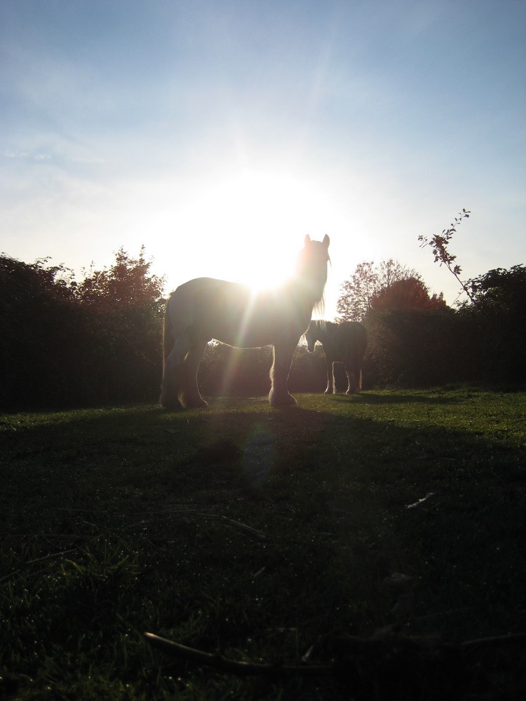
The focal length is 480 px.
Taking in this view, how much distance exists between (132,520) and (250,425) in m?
3.50

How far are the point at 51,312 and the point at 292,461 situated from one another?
1195 cm

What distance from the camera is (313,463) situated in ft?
13.3

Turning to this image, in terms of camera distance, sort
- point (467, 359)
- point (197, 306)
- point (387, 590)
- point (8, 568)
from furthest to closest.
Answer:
point (467, 359), point (197, 306), point (8, 568), point (387, 590)

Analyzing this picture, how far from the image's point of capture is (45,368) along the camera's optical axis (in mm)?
13531

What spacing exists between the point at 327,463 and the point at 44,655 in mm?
2685

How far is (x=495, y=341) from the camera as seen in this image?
52.2 feet

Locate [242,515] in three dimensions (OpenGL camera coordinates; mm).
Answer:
(-126, -1003, -2887)

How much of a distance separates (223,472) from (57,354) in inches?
453

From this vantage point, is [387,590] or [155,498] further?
[155,498]

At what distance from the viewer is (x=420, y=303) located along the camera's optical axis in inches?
1646

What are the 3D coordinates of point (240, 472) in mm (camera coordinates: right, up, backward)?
(-189, -1010, -3945)

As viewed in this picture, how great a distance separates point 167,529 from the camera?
108 inches

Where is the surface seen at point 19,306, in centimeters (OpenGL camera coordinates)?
(-697, 126, -1362)

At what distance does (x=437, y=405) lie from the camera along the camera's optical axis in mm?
9156

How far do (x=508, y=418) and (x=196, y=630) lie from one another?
19.0ft

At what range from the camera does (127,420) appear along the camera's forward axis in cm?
763

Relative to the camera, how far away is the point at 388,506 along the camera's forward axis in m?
2.90

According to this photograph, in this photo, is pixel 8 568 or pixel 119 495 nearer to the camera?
pixel 8 568

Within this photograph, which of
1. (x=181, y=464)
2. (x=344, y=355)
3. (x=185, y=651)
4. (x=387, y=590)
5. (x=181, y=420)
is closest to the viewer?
(x=185, y=651)

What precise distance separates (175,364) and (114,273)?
27.3m

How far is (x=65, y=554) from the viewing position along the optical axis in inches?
99.5
